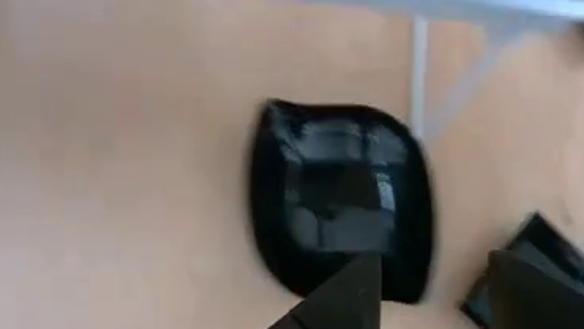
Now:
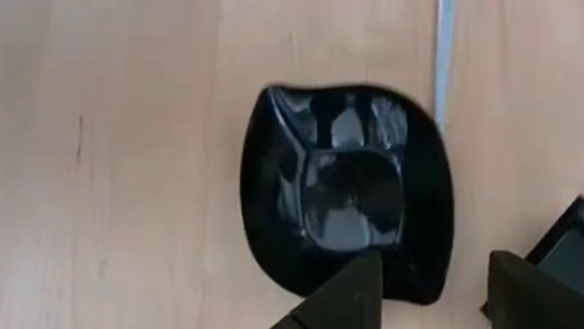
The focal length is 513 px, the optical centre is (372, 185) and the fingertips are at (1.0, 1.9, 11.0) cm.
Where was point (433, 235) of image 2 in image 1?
[418, 240]
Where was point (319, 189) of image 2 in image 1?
[316, 195]
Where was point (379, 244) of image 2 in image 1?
[373, 248]
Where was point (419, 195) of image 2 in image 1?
[405, 205]
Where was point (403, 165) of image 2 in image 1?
[390, 177]
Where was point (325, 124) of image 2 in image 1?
[320, 138]
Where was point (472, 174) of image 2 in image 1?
[447, 187]
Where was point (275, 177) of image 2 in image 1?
[276, 185]
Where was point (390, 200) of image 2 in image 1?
[381, 208]
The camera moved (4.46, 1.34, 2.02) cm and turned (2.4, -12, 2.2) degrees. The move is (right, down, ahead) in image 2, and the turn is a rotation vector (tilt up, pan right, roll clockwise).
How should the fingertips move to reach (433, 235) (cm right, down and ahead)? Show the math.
Same point in image 1: (418, 240)
Lens distortion: small
Corrected for the turn = (418, 240) rotated by (-2.4, 12, -2.2) degrees = (533, 261)
Parallax in x = 533 - 433 = 100 px
Pixels from centre = 533 - 372 = 161 px
Depth = (focal length × move right - pixels from centre × move ahead) / parallax = (513 × 4.46 - 161 × 2.02) / 100 = (2287.98 - 325.22) / 100 = 1962.76 / 100 = 19.6 cm
Right of the camera = (x - centre x) × depth / focal length = (433 - 372) × 19.6 / 513 = 2.3 cm
Down from the camera = (y - centre y) × depth / focal length = (235 - 185) × 19.6 / 513 = 1.9 cm
From the fingertips = (right, down, depth) - fingertips = (2.3, 1.9, 19.6) - (1.0, 1.9, 11.0) = (1.3, 0.0, 8.6) cm
Between the fingers? no
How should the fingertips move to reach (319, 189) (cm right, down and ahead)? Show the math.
Same point in image 1: (316, 195)
Lens distortion: small
Corrected for the turn = (316, 195) rotated by (-2.4, 12, -2.2) degrees = (425, 217)
Parallax in x = 425 - 319 = 106 px
Pixels from centre = 425 - 372 = 53 px
Depth = (focal length × move right - pixels from centre × move ahead) / parallax = (513 × 4.46 - 53 × 2.02) / 106 = (2287.98 - 107.06) / 106 = 2180.92 / 106 = 20.6 cm
Right of the camera = (x - centre x) × depth / focal length = (319 - 372) × 20.6 / 513 = -2.1 cm
Down from the camera = (y - centre y) × depth / focal length = (189 - 185) × 20.6 / 513 = 0.2 cm
From the fingertips = (right, down, depth) - fingertips = (-2.1, 0.2, 20.6) - (1.0, 1.9, 11.0) = (-3.1, -1.7, 9.6) cm
Between the fingers? no
